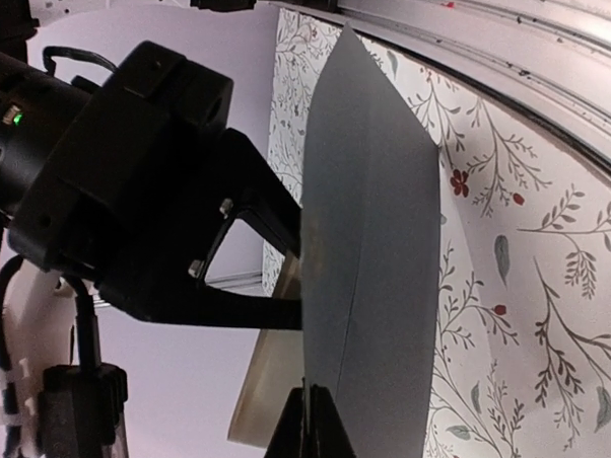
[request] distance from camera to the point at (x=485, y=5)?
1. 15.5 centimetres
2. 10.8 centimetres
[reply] 1. 15.5 centimetres
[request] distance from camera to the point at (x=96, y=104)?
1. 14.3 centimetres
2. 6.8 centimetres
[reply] 2. 6.8 centimetres
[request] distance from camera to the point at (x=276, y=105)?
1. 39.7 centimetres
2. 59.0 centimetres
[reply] 2. 59.0 centimetres
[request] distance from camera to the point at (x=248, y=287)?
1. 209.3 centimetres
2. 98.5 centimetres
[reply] 2. 98.5 centimetres
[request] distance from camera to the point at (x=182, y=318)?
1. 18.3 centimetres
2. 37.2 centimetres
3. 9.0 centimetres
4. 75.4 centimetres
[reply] 3. 9.0 centimetres
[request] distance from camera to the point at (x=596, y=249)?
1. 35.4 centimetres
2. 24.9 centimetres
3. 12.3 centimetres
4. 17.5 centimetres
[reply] 3. 12.3 centimetres
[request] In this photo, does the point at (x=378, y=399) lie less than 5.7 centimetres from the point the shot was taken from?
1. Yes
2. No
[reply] 2. No
